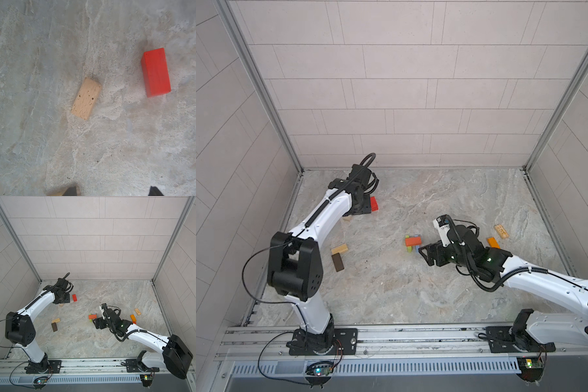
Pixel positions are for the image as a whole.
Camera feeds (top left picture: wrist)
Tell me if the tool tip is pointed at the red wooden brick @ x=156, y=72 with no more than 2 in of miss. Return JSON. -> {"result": false}
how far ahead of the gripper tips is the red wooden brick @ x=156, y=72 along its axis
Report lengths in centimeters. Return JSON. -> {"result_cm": 13.8}
